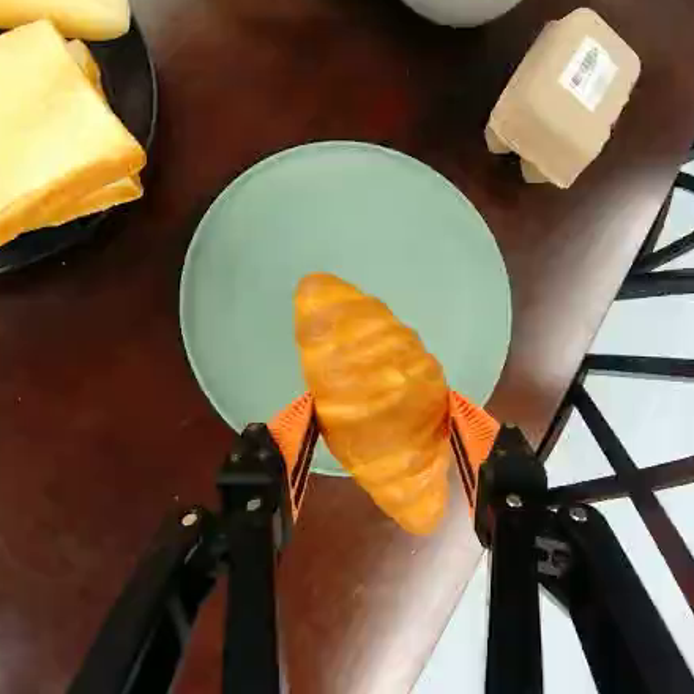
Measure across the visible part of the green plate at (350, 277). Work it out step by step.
Real span ≈ 25.2 cm
Opposite edges: (179, 296), (502, 261)
Span in pixels = √((502 - 179)² + (296 - 261)²) = 325 px
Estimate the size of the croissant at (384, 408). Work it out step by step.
Real span ≈ 13.0 cm
Opposite edges: (343, 280), (424, 531)
Span in pixels = √((424 - 343)² + (531 - 280)²) = 264 px
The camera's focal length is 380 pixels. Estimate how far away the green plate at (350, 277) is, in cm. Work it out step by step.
Depth = focal length · real span / span in pixels = 380 · 25.2 / 325 = 29.5 cm
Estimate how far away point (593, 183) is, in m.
0.380
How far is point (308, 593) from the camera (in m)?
0.275
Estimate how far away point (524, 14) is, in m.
0.373
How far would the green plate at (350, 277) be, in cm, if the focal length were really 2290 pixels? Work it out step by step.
Depth = focal length · real span / span in pixels = 2290 · 25.2 / 325 = 177.6 cm
